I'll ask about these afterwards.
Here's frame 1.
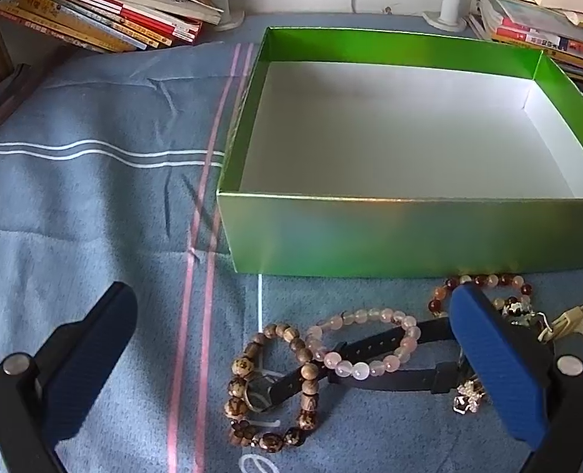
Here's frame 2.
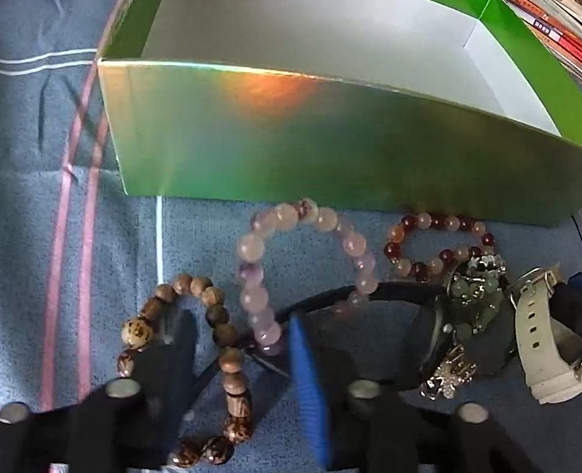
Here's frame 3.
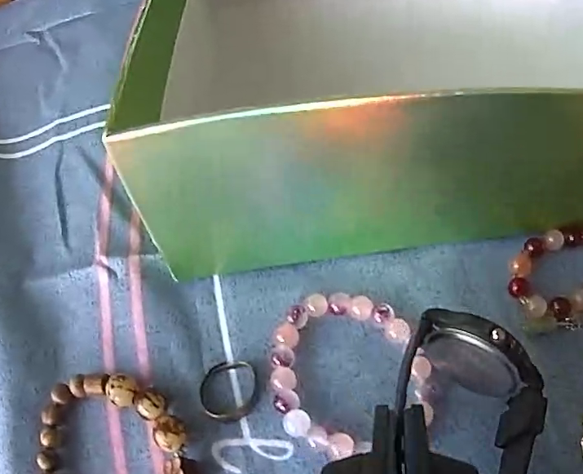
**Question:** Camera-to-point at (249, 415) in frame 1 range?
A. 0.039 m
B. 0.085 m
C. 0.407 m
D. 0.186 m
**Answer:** D

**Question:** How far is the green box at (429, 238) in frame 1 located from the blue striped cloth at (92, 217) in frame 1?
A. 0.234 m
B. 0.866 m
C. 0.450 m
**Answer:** A

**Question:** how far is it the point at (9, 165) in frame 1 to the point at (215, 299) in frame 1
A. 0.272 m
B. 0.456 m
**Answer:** A

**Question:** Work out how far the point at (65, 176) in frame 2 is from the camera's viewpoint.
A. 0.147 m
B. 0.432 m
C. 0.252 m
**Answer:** A

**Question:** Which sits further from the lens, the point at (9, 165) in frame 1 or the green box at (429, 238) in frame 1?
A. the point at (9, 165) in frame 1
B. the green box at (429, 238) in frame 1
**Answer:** A

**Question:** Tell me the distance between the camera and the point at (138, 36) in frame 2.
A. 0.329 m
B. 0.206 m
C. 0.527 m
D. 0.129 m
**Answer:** D

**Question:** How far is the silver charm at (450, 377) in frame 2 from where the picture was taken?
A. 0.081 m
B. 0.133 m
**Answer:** B

